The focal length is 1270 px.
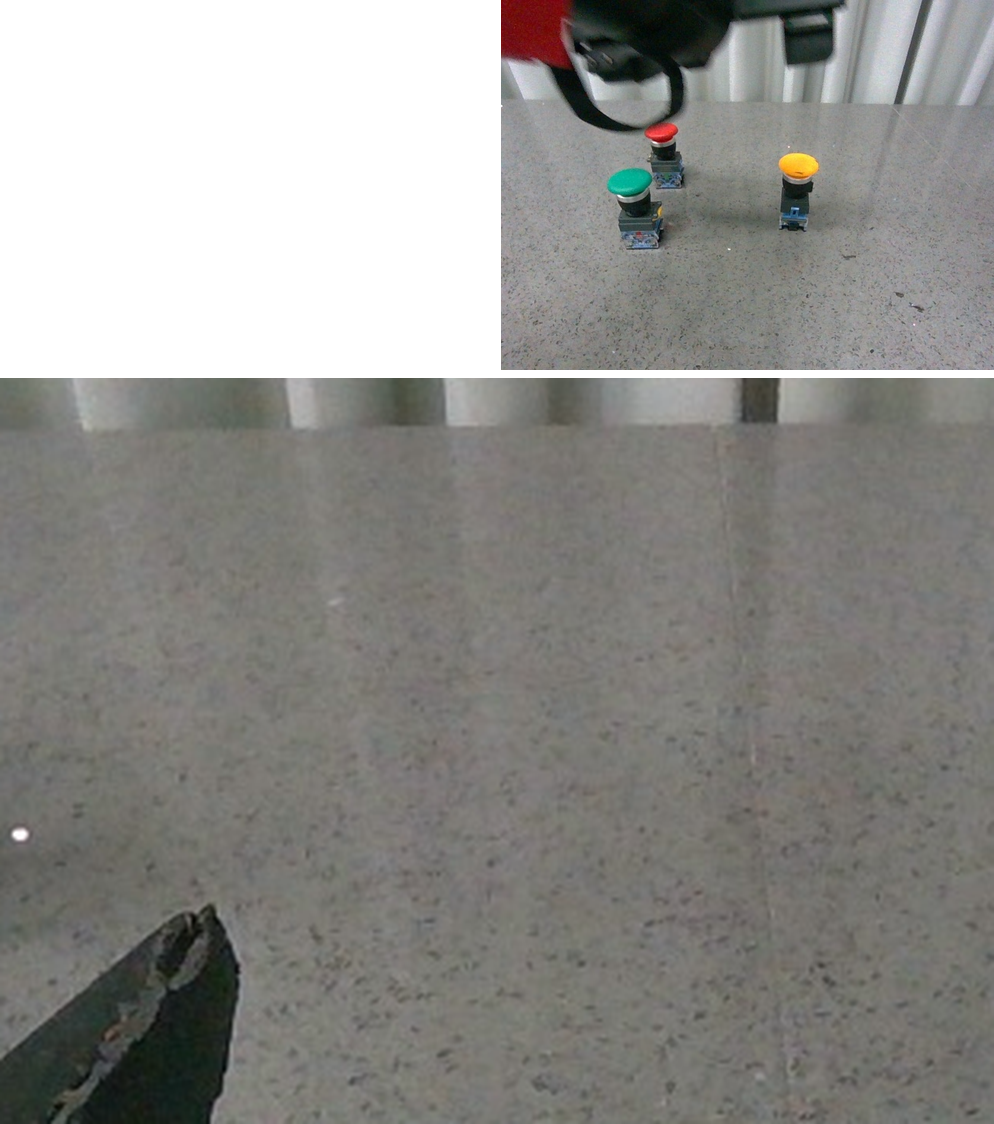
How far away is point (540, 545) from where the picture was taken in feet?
1.78

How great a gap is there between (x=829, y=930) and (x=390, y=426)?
433 millimetres

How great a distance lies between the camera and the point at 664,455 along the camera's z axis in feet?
2.04

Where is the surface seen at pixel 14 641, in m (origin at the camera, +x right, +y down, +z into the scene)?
(-0.182, -0.042, 0.495)

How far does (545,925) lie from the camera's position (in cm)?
34.4

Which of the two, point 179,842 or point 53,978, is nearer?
point 53,978

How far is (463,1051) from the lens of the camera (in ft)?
1.02

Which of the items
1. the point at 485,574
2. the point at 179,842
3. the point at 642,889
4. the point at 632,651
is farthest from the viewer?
the point at 485,574

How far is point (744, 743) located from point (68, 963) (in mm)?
210

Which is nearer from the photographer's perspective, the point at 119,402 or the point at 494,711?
the point at 494,711

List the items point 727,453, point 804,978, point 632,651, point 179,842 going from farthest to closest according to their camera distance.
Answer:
point 727,453
point 632,651
point 179,842
point 804,978

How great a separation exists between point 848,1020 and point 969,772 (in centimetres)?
11.7

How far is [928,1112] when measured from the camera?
28.5cm

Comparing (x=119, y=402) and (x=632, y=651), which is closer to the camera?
(x=632, y=651)

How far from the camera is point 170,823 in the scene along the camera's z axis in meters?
0.39

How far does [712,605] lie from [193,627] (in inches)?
7.87

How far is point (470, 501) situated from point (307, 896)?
277 millimetres

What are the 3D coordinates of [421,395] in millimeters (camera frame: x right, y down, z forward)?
(-42, -201, 710)

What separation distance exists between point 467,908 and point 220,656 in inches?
6.85

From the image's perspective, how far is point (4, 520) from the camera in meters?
0.59

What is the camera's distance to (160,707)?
448 mm

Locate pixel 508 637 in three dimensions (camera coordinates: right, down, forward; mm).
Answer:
(5, -43, 476)

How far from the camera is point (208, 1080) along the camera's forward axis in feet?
0.33
